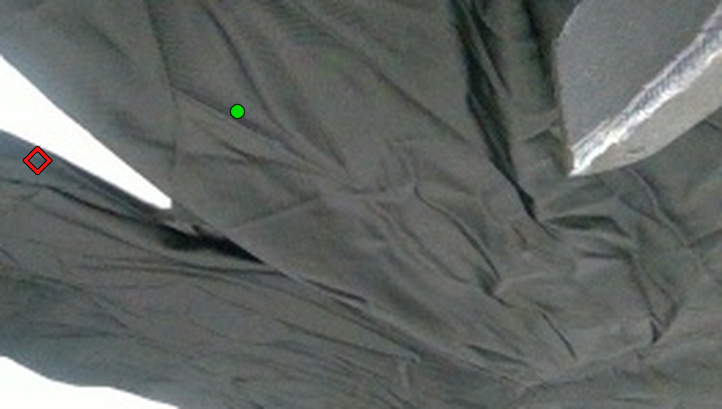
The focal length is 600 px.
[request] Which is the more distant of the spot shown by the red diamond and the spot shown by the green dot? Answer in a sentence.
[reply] That's the spot shown by the red diamond.
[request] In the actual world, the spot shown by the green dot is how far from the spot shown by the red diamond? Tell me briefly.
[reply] 89 millimeters or so.
